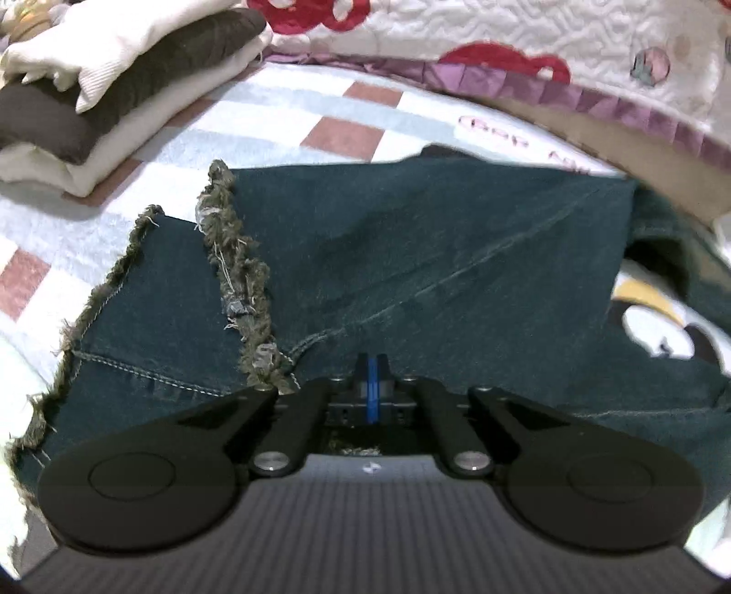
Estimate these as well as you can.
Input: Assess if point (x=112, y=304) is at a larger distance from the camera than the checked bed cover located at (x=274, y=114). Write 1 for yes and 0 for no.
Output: 0
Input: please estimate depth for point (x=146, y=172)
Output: approximately 0.234 meters
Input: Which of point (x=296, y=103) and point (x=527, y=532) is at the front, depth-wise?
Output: point (x=527, y=532)
